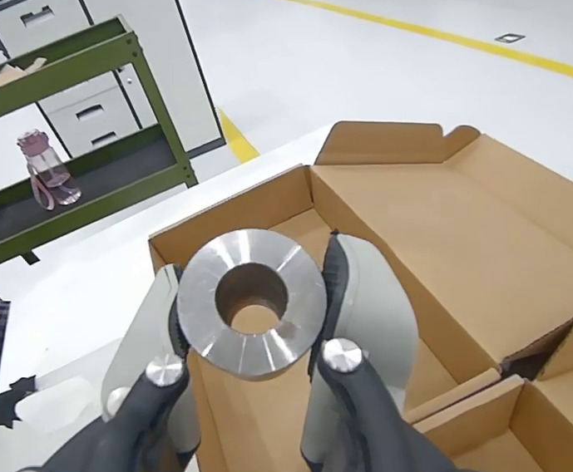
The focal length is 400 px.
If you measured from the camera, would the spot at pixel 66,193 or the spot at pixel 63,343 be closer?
the spot at pixel 63,343
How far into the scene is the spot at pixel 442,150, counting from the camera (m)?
0.545 meters
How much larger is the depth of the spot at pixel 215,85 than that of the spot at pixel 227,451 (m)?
2.437 meters
